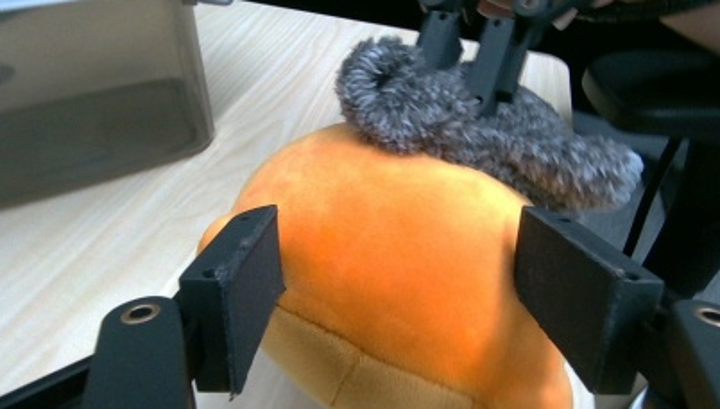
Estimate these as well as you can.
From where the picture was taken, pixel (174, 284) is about 22 centimetres away.
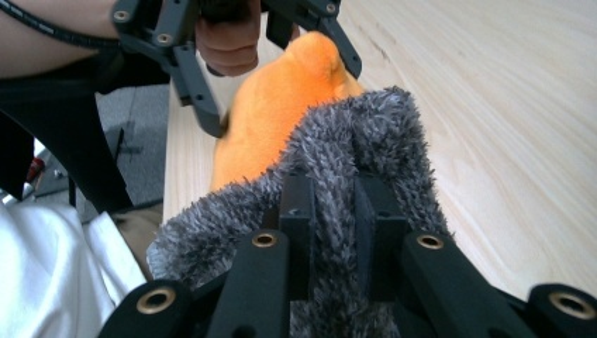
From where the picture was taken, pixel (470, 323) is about 5 centimetres away.
